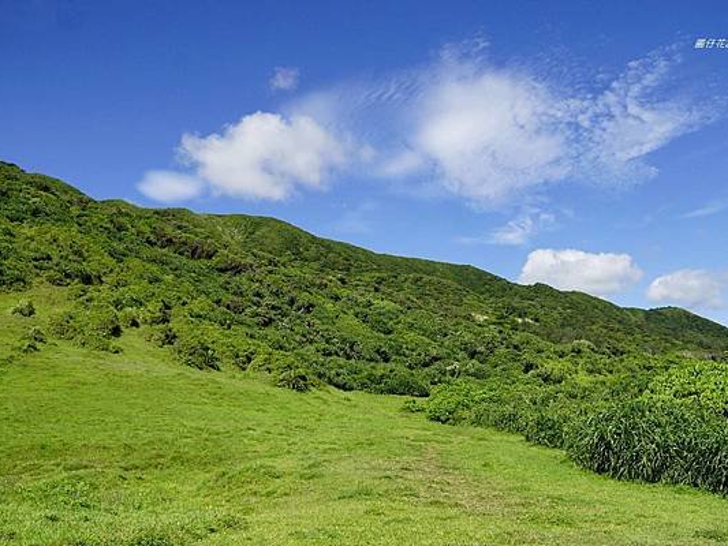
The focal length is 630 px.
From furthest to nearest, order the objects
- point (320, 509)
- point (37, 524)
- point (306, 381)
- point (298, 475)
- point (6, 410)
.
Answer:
point (306, 381), point (6, 410), point (298, 475), point (320, 509), point (37, 524)

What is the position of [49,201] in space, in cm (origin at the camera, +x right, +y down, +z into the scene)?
(-3426, -782, 7012)

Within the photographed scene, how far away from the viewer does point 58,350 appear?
40.3 m

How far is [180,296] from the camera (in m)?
56.7

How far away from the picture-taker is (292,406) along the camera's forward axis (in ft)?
132

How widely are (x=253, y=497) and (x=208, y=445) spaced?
747cm

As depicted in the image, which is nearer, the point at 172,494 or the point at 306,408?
the point at 172,494

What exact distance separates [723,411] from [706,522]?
12965 mm

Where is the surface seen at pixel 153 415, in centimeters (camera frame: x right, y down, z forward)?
(-1074, 730, 3271)

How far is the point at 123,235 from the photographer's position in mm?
70429

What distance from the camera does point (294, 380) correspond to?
4579 cm

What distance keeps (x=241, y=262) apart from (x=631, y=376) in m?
45.9

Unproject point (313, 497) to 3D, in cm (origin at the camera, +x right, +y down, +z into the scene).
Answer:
(-169, 754, 2133)

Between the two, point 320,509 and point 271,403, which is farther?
point 271,403

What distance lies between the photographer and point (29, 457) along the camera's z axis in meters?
25.7

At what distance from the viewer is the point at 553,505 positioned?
66.2 ft

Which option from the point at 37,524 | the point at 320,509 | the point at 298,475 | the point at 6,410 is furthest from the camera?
the point at 6,410

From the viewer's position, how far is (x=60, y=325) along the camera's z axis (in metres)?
43.9

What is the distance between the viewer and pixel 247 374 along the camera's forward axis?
46.7 metres

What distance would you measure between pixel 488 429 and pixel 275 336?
23677 mm

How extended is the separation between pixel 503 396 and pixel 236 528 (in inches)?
1240

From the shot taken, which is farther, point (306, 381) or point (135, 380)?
point (306, 381)

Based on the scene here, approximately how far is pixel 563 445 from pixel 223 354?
26.8 m
